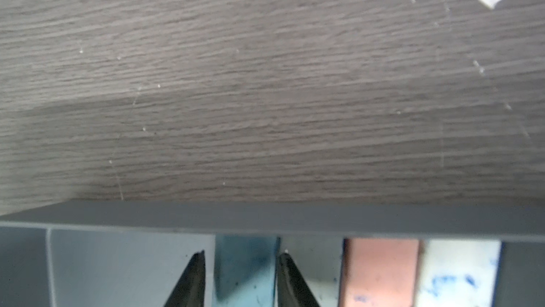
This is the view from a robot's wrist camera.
### Is it true or false that the blue eraser @ (244, 255) lies on the side of the pink eraser @ (380, 262) opposite the left?
False.

### After swapping the positions of the pink eraser @ (380, 262) and the blue eraser @ (244, 255) in an editor, which side of the pink eraser @ (380, 262) is the blue eraser @ (244, 255) on, right or left?
Right.

